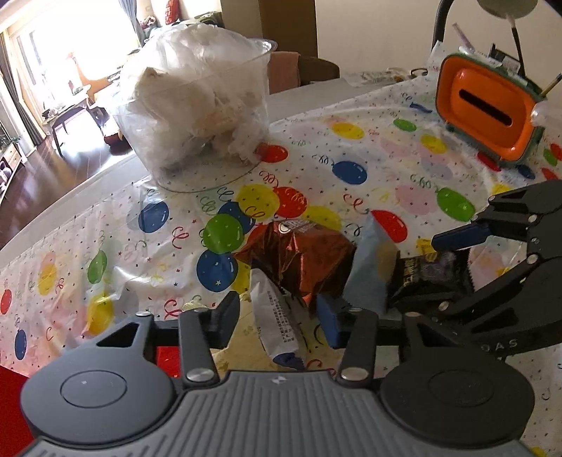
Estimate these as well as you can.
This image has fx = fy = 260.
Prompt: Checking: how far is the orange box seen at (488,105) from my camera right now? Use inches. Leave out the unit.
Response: 10.3

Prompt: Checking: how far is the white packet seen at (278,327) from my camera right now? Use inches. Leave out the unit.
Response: 5.9

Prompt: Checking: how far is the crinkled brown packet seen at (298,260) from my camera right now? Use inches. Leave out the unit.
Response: 7.0

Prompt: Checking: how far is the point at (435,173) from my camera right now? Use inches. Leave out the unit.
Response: 11.7

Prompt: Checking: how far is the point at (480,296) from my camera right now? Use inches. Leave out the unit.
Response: 4.2

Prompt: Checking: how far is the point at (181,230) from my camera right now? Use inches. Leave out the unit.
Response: 11.0

